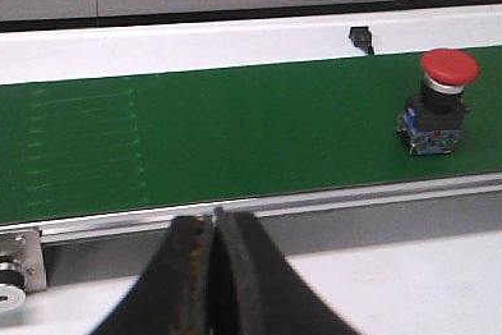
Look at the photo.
1. For the glossy red domed button at pixel (x=452, y=68), is its width over 2 centimetres?
yes
2. camera to the glossy red domed button at pixel (x=452, y=68) distance pls
Give it in cm.
roughly 44.1 centimetres
